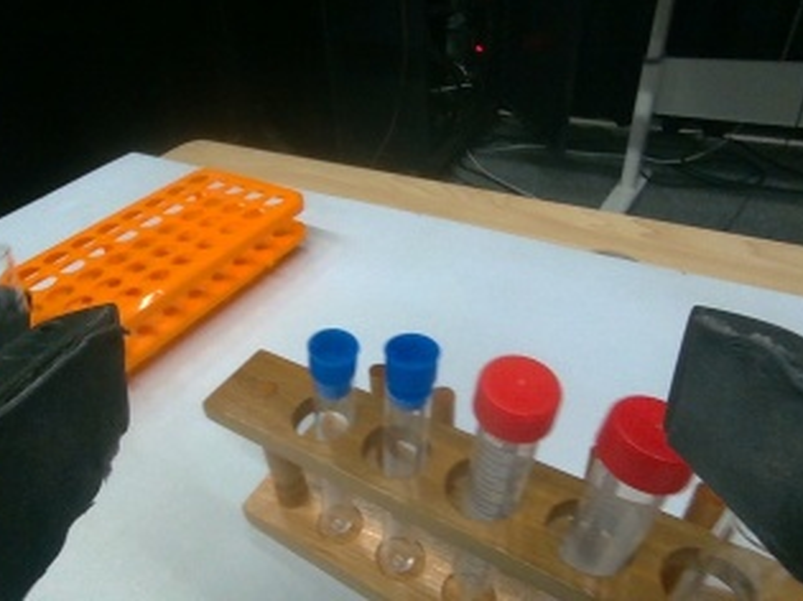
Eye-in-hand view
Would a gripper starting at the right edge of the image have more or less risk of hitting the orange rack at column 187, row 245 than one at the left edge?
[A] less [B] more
A
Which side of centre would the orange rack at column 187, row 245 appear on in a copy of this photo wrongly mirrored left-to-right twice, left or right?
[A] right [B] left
B
